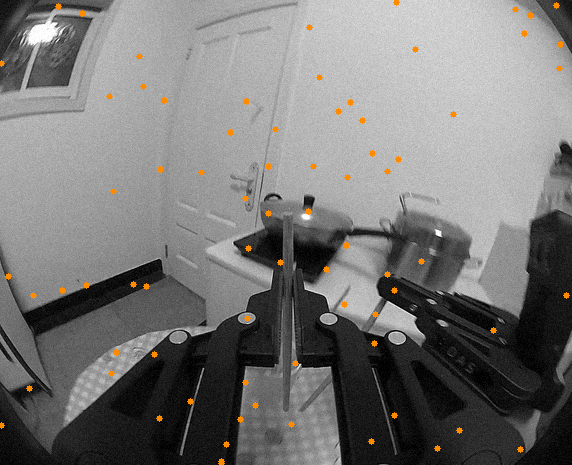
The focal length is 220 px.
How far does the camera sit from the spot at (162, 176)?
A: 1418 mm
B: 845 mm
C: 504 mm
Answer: A
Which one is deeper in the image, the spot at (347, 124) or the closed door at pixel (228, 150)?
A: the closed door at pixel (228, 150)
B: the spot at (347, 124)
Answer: A
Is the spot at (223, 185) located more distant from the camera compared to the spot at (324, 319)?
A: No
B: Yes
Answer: B
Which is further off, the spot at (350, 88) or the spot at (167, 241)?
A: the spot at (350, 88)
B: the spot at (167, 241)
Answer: B
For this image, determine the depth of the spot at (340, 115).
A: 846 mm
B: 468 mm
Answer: A
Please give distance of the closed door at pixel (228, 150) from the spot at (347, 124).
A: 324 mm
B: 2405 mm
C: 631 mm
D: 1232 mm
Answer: C
